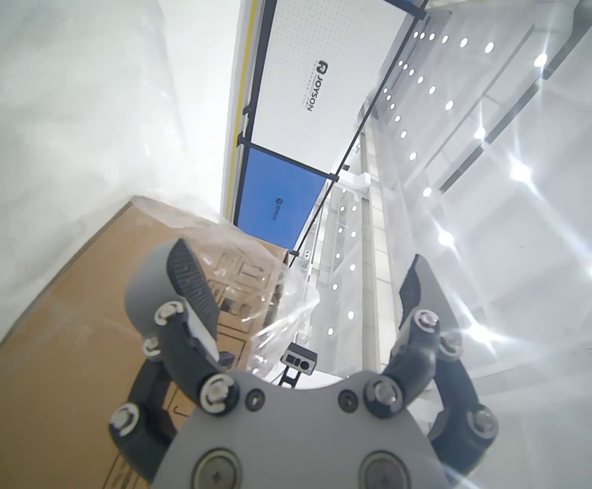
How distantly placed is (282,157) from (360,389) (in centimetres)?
255.8

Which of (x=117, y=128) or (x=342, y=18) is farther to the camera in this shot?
(x=342, y=18)

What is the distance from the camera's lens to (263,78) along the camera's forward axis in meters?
1.94

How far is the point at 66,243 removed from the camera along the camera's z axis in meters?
0.15

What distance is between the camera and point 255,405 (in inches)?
2.31

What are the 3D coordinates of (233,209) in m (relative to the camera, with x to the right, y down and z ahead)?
(-0.926, -0.483, 3.023)

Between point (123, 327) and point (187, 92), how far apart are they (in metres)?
0.24

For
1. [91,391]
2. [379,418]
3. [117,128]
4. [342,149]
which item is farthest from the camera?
[342,149]

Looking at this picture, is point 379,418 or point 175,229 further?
point 175,229

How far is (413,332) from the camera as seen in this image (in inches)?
3.02

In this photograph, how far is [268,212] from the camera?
296.5 centimetres

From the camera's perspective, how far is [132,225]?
0.19m

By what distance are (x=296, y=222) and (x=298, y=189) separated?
52.4 centimetres

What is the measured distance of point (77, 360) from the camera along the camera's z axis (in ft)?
0.40

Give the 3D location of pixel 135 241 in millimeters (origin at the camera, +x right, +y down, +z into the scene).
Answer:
(-139, -2, 180)

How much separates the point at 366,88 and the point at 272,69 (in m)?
0.84

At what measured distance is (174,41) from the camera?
0.617 feet

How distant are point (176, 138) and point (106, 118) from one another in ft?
0.32

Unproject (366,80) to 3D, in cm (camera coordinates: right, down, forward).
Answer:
(56.3, -140.8, 184.6)

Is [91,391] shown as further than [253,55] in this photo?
No

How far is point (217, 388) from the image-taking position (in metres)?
0.06

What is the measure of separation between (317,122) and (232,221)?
1.76 meters

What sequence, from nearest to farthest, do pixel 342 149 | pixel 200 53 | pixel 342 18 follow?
pixel 200 53, pixel 342 18, pixel 342 149
